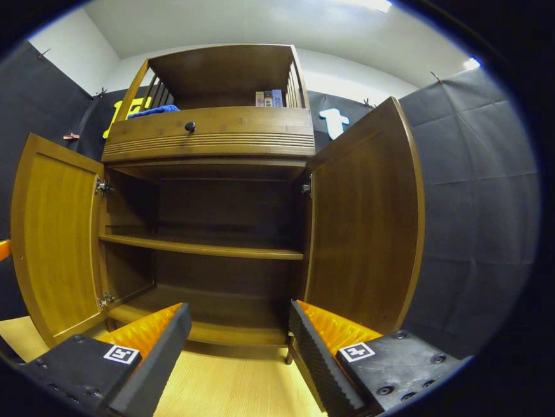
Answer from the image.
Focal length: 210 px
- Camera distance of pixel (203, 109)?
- 44.8 centimetres
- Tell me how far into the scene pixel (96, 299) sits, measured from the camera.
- 33.6 centimetres
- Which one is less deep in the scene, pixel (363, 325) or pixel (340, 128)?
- Pixel (363, 325)
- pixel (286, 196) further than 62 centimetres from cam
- Yes
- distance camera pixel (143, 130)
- 42.4 centimetres
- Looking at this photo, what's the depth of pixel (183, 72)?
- 63.5 centimetres
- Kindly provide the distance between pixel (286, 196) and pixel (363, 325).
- 65.8 centimetres
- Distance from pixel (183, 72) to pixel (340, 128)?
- 91.8 centimetres
